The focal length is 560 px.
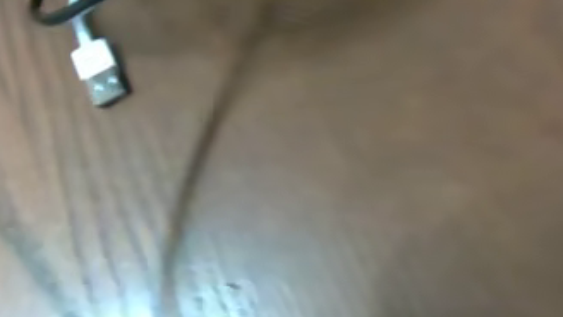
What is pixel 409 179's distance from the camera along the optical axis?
0.177 meters

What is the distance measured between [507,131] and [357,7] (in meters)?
0.069

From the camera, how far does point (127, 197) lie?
20.2 centimetres

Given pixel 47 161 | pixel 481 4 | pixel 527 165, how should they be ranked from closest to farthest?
pixel 527 165 → pixel 481 4 → pixel 47 161

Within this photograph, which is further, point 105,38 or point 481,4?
point 105,38

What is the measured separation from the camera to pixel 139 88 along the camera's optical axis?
8.55 inches

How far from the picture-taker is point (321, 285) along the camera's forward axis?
6.79 inches

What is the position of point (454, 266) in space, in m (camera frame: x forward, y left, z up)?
(0.164, -0.052, -0.033)

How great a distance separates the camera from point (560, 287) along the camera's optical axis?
153 millimetres

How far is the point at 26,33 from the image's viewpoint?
0.795ft

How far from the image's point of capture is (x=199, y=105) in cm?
20.7

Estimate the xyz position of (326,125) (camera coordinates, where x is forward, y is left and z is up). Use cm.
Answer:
(19.1, -1.6, 1.1)

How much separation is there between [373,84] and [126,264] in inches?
4.15

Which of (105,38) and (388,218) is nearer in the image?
(388,218)

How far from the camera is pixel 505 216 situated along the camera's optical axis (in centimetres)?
16.4

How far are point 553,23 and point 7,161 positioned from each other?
0.205m

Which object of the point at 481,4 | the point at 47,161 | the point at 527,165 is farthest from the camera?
the point at 47,161

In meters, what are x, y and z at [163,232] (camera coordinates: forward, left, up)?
(0.194, 0.040, -0.026)

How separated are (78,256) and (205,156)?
5.8cm

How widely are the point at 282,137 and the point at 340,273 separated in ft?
0.168

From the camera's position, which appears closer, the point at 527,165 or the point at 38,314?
the point at 527,165

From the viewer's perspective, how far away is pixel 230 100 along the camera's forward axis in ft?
0.670
